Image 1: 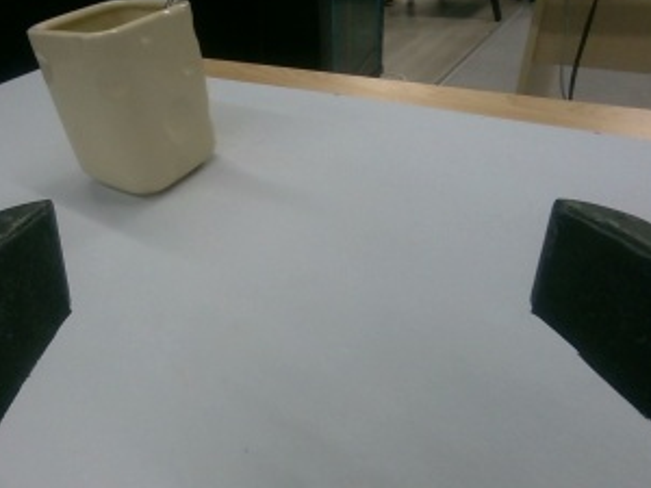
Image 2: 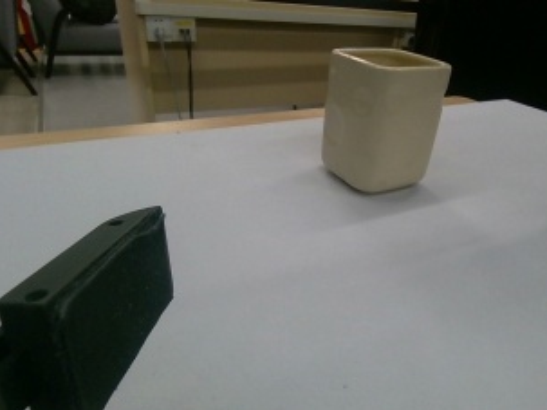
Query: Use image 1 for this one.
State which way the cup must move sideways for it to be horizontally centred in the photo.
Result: right
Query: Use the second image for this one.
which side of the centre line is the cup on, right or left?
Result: right
